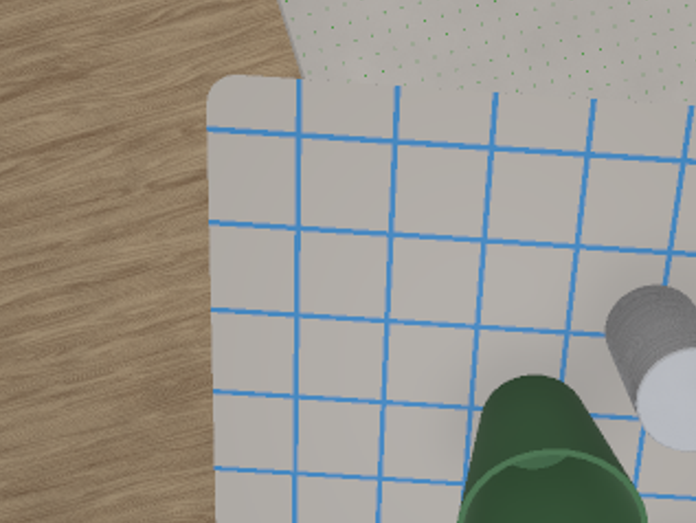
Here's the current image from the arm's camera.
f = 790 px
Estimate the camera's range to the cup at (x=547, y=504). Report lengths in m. 0.420 metres.
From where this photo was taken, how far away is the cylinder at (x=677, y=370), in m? 0.334 metres.
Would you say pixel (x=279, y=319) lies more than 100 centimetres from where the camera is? No.
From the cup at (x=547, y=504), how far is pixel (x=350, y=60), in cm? 25.6 centimetres.
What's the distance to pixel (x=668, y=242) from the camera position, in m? 0.399 metres.
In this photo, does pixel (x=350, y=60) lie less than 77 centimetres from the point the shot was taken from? Yes.
